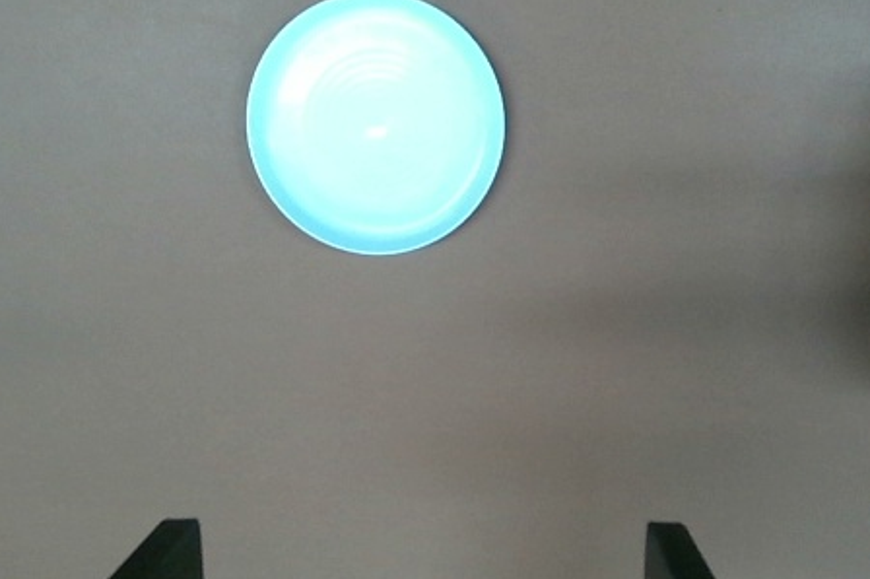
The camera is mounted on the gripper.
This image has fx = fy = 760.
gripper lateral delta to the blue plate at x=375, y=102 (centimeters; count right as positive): -5.9
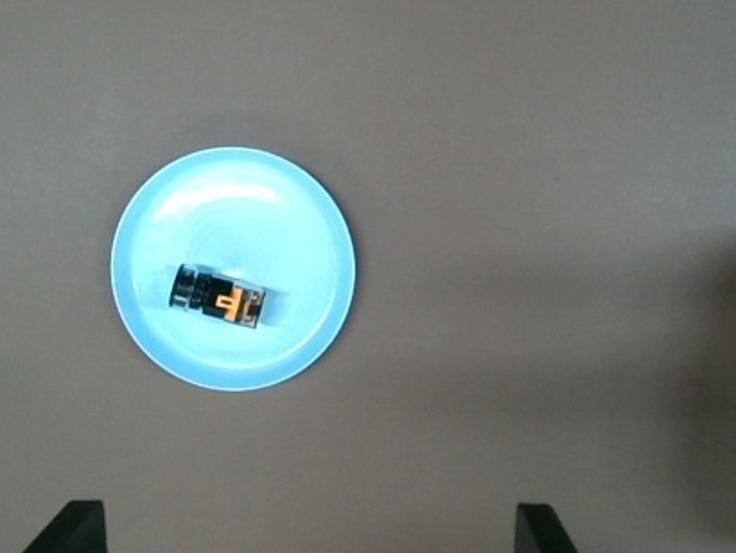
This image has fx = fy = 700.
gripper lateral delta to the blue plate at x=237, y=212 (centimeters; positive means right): -8.0
